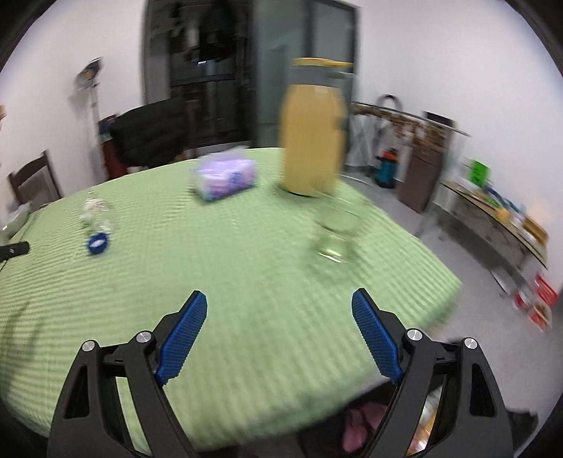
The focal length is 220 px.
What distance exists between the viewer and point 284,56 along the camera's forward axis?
5.338 ft

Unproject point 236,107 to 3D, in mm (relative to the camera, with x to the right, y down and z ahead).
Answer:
(-732, -2125, 3170)

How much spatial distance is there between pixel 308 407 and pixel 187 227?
34.3 centimetres

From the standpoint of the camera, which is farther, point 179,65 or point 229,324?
point 179,65

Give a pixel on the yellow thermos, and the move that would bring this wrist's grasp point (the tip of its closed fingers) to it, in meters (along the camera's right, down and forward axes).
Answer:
(312, 134), offset (0.064, -0.234, 0.268)

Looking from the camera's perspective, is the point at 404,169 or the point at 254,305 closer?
the point at 254,305

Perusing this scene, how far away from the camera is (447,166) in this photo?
1505 mm

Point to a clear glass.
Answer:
(335, 229)

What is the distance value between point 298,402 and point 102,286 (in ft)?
1.034

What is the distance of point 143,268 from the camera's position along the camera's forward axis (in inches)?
11.20

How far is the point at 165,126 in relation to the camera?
3.014ft

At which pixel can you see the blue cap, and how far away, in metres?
(97, 242), 0.305 metres

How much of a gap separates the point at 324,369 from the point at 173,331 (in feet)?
0.553

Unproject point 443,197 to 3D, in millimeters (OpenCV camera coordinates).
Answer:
(1691, -368, 1754)

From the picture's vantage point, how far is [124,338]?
18.9cm

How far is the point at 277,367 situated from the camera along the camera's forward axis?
0.185 metres

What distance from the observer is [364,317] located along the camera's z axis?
0.093 m

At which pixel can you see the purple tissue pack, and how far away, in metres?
(225,174), 0.439 metres

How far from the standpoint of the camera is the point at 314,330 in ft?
0.722

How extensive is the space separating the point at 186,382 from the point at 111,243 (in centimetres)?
31.5

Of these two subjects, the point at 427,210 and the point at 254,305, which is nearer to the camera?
the point at 254,305
